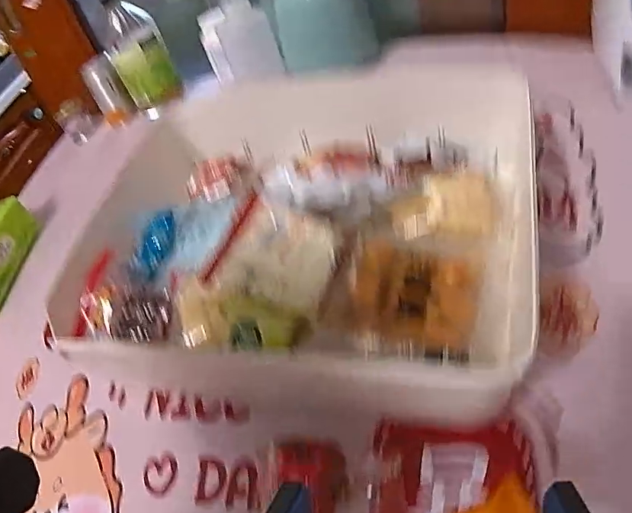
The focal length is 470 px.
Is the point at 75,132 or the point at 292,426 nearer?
the point at 292,426

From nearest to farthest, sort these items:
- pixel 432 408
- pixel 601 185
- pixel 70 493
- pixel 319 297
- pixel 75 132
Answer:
1. pixel 432 408
2. pixel 319 297
3. pixel 70 493
4. pixel 601 185
5. pixel 75 132

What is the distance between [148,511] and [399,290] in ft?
0.72

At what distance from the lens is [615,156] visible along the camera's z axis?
0.34 meters

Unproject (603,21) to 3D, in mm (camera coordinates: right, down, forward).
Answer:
(267, -265, 374)

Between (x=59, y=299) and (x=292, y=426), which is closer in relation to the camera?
(x=292, y=426)

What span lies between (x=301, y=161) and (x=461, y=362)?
0.20 metres

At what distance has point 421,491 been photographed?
22.4cm

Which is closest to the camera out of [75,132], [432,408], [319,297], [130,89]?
[432,408]

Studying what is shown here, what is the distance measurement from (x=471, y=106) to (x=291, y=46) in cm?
26.1

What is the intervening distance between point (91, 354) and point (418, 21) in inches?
21.91

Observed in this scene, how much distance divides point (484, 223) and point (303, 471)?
19.3 centimetres

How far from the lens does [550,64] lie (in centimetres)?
45.5

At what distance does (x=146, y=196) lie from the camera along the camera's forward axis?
39.1 centimetres

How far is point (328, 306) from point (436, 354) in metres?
0.07

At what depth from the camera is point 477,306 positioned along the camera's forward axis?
25.1 centimetres

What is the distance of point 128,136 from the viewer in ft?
2.01

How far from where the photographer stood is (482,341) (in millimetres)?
246

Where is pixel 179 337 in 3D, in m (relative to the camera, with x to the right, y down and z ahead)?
(-0.093, 0.049, 0.302)

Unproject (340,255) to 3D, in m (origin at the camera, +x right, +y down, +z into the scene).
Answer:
(0.014, 0.000, 0.274)

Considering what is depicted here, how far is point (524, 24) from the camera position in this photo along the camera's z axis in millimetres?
510

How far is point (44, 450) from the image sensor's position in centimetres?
32.8

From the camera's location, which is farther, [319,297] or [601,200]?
[601,200]
